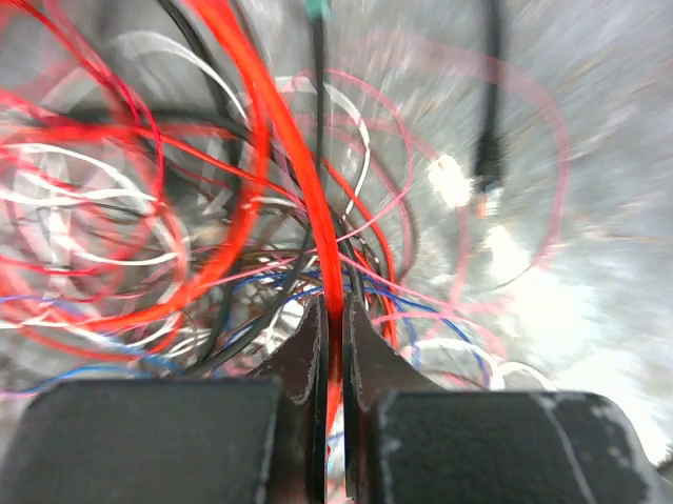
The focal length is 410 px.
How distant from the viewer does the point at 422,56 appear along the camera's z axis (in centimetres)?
20.7

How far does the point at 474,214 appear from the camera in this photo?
219 millimetres

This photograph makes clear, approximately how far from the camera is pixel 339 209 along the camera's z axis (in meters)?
0.219

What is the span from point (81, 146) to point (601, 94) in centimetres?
26.8

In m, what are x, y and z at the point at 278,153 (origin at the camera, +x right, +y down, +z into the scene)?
(-0.030, -0.051, 0.214)

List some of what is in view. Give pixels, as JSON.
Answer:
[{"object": "thick red cable", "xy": [316, 200]}]

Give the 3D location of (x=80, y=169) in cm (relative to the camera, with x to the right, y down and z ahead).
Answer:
(-13.6, -4.4, 21.9)

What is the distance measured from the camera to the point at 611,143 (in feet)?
0.685

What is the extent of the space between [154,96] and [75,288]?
117 mm

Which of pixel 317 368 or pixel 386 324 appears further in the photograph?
pixel 386 324

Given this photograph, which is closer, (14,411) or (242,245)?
(242,245)

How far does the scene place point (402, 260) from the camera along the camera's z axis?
22.5 cm

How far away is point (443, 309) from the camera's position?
0.229 meters

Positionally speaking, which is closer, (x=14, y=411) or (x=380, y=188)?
(x=380, y=188)

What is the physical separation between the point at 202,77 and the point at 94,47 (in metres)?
0.059

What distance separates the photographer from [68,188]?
8.77 inches

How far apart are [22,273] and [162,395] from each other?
261mm

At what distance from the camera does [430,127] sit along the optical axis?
213mm
